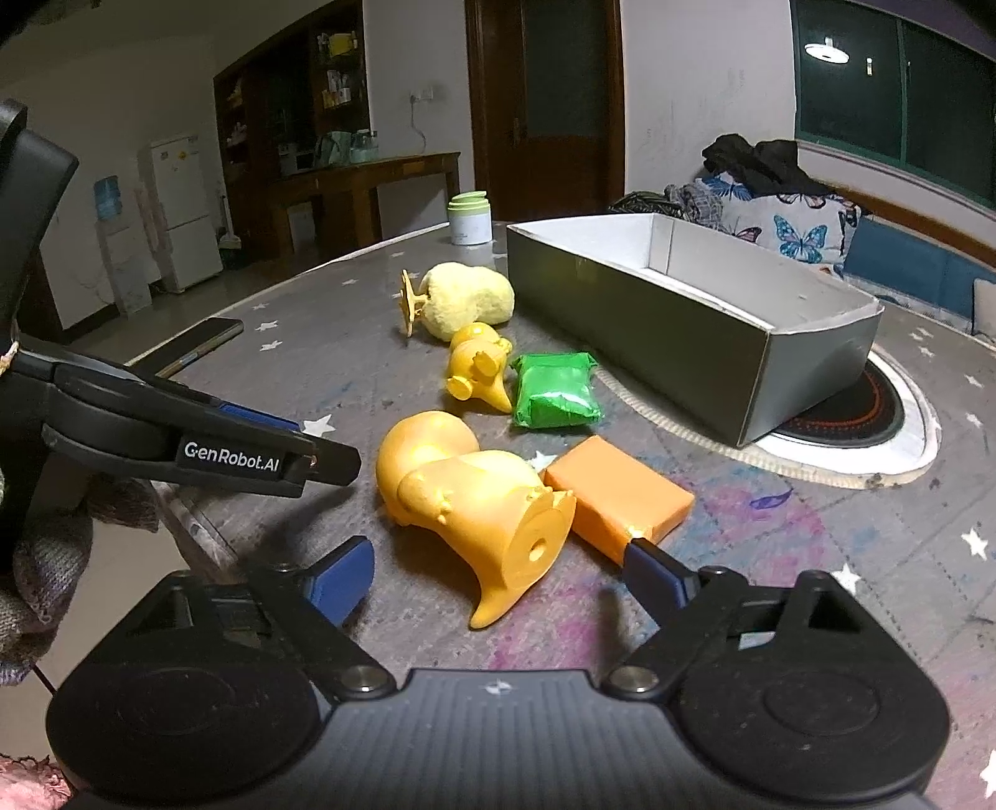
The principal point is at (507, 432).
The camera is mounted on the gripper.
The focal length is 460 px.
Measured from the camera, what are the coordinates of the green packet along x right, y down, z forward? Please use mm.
(31, -26, 250)
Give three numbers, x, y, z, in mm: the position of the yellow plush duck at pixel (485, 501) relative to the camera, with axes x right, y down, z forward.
(-4, 23, 148)
